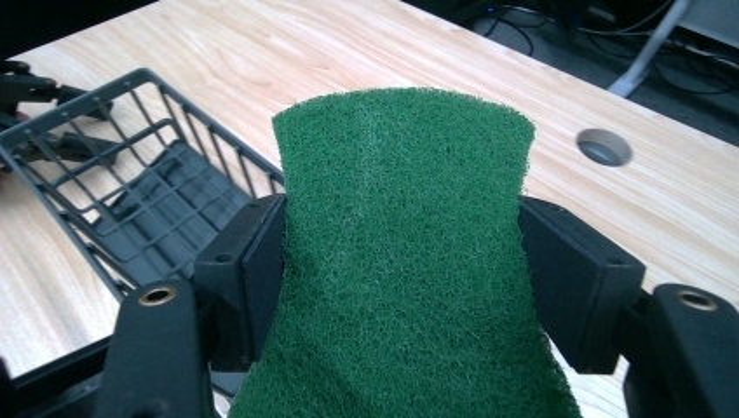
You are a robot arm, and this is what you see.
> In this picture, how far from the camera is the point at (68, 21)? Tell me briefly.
The depth of the point at (68, 21) is 60 cm.
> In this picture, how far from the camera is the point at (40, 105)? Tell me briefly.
The depth of the point at (40, 105) is 37 cm.
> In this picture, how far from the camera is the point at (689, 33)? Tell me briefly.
The depth of the point at (689, 33) is 166 cm.
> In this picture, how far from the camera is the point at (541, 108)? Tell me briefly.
The depth of the point at (541, 108) is 38 cm.
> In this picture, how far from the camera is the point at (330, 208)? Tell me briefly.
The depth of the point at (330, 208) is 9 cm.
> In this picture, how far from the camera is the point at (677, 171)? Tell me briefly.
The depth of the point at (677, 171) is 34 cm.
